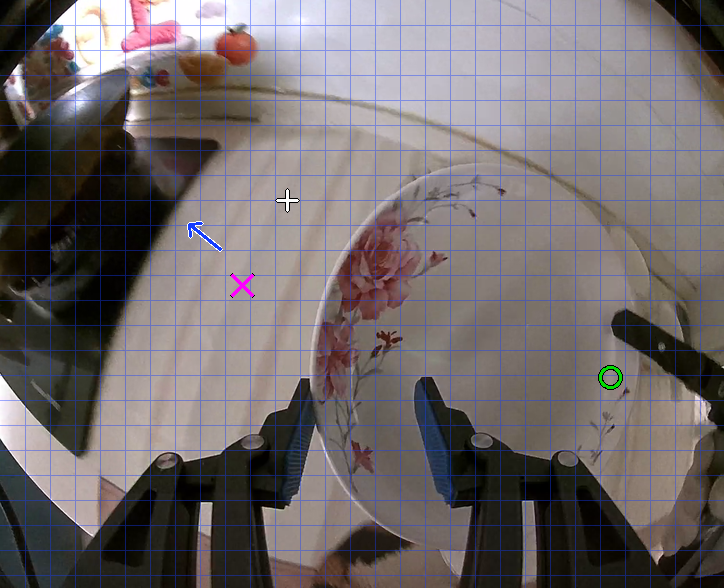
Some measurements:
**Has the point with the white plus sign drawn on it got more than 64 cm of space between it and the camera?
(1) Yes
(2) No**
(2)

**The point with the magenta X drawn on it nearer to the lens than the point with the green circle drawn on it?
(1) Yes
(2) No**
(2)

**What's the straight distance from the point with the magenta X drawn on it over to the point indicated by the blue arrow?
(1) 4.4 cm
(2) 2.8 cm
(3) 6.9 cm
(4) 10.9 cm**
(4)

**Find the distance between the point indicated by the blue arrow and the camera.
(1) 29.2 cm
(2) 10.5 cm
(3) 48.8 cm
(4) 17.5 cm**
(1)

